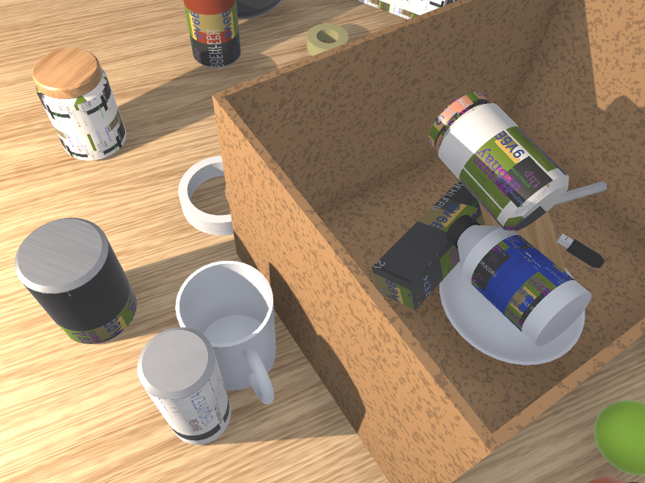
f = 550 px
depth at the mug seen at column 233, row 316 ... 53.9 centimeters
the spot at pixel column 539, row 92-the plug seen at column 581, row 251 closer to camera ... The plug seen at column 581, row 251
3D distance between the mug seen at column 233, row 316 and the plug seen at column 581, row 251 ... 34.0 centimeters
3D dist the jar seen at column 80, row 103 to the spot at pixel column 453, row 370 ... 46.7 centimeters
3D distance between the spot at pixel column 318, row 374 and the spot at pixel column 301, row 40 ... 50.2 centimeters
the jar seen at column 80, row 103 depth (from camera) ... 57.2 centimeters
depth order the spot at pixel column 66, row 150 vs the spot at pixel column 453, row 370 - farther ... The spot at pixel column 66, row 150
